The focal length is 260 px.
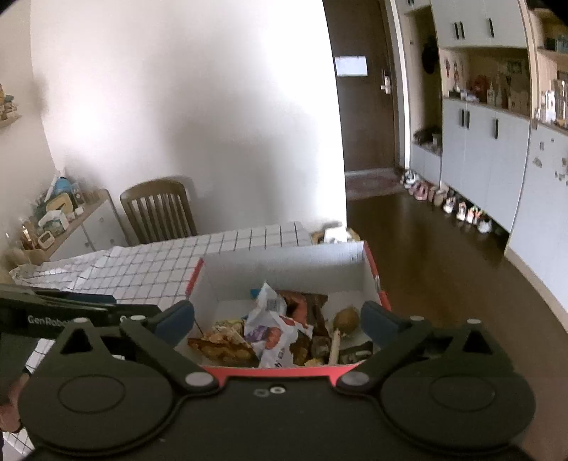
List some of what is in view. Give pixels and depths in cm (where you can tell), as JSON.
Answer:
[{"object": "cluttered sideboard", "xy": [61, 216], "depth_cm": 88.2}, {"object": "white packet", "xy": [269, 323]}]

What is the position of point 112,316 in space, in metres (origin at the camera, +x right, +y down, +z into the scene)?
(-0.112, 0.050, 0.147)

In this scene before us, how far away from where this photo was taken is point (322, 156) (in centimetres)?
122.7

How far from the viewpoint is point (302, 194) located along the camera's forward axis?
1.33m

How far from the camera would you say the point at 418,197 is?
220.0 centimetres

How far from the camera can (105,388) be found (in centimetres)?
4.4

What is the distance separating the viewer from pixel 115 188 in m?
1.21

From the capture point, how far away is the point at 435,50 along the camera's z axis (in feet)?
5.71

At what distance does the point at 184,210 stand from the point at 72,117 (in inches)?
33.64

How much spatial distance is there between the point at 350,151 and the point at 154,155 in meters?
2.10

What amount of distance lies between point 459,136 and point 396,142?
1.03 metres

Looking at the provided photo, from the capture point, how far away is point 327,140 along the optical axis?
118.5 centimetres

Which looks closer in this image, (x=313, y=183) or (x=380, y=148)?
(x=313, y=183)

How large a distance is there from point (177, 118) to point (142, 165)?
30.6 cm

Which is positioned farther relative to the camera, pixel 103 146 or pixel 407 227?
pixel 407 227

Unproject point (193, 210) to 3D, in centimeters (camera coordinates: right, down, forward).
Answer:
(-45.5, -16.5, 133.3)

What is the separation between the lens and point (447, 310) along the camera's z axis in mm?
1180
